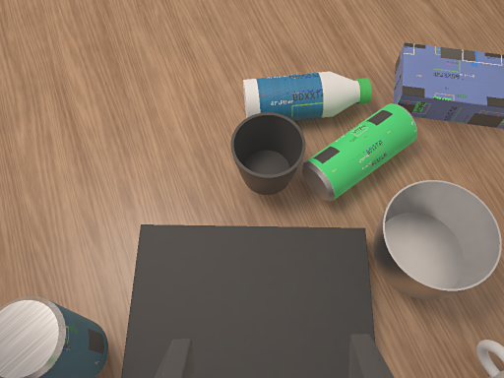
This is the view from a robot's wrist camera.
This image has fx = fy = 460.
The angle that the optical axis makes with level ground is 66°.
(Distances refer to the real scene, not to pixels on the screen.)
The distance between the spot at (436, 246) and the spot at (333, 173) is 14.0 cm.
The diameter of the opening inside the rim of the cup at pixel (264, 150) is 7.3 cm.
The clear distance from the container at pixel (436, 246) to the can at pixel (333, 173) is 4.5 cm.
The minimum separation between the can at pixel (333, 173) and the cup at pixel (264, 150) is 0.6 cm.
